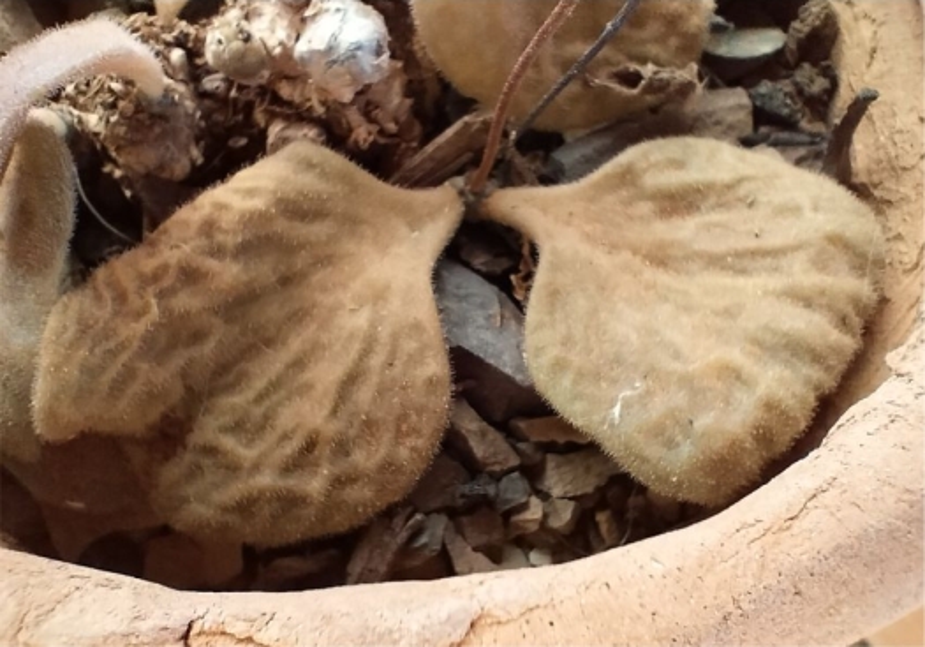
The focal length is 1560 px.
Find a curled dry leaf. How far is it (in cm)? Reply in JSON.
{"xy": [266, 349], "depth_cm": 13.3}
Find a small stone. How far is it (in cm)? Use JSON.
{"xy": [485, 344], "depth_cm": 14.0}
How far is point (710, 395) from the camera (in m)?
0.13
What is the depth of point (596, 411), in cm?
13.1
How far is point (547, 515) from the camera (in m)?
0.14
